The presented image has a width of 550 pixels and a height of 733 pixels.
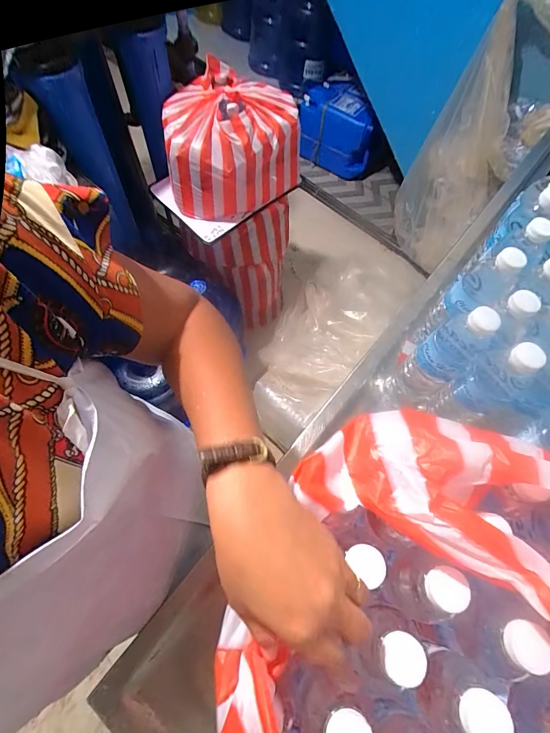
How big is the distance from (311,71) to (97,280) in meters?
2.694

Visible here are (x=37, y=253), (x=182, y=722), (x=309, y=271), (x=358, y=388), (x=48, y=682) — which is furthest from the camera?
(x=309, y=271)

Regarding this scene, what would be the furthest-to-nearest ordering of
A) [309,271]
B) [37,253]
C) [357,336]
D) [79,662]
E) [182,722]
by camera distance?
[309,271], [357,336], [182,722], [79,662], [37,253]

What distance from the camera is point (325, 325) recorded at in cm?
120.7

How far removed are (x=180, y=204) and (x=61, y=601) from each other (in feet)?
3.388

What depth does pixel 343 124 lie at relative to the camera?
2.028m

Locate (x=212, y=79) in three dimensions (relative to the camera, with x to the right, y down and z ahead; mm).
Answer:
(-178, -810, 1020)

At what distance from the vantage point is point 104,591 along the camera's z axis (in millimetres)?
278

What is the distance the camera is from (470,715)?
251mm

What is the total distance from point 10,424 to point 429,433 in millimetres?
294

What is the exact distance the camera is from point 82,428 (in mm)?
231

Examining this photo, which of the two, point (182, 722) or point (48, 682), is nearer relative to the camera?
point (48, 682)

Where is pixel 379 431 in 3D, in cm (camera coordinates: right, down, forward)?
(9.0, 5.6, 31.3)

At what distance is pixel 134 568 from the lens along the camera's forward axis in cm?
31.7

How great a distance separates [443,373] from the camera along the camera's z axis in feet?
1.512

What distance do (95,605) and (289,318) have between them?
1.182 m

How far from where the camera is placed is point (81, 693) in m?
1.114

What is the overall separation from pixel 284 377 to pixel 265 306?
0.411 m

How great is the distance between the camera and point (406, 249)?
185.4cm

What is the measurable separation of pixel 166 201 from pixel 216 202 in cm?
18.3

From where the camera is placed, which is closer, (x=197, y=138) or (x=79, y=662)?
(x=79, y=662)

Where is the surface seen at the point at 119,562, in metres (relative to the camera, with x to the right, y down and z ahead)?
(-0.125, 0.158, 0.291)

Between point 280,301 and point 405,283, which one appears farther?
point 280,301
